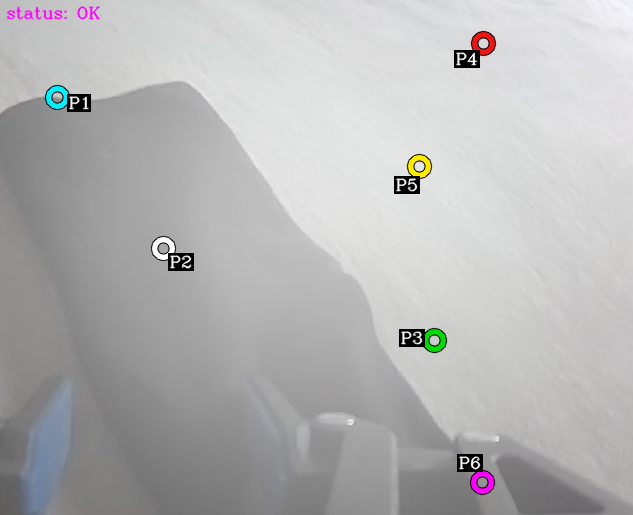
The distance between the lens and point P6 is 0.085 metres.
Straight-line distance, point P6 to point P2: 0.124 metres.
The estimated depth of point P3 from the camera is 0.231 metres.
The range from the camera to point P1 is 0.230 metres.
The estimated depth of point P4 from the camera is 0.453 metres.
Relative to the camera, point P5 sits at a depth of 0.298 metres.
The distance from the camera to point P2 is 0.184 metres.
